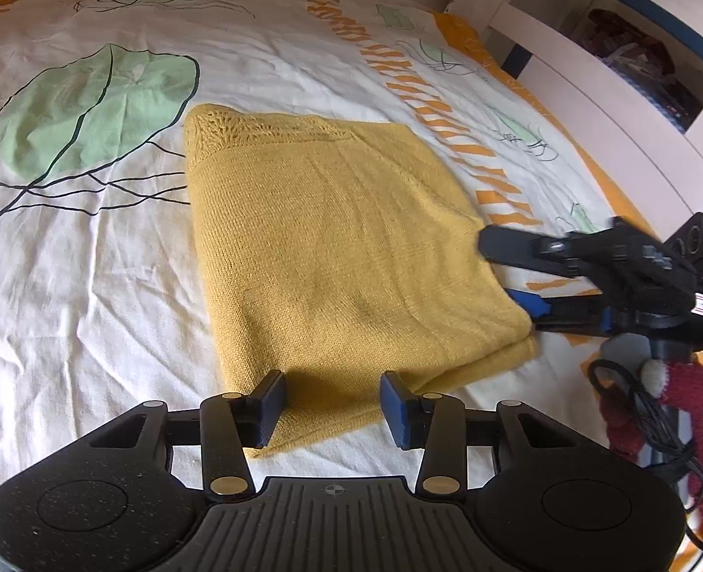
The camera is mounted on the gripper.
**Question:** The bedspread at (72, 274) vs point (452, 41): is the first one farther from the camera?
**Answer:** nope

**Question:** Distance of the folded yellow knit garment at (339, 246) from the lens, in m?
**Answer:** Estimated at 0.194 m.

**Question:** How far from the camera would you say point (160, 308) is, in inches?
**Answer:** Point (160, 308) sits about 6.5 in away.

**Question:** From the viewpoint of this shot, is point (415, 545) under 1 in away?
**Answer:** nope

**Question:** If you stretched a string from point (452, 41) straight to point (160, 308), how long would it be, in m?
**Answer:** 1.086 m or so.

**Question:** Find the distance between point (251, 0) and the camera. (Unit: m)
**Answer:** Roughly 0.553 m.

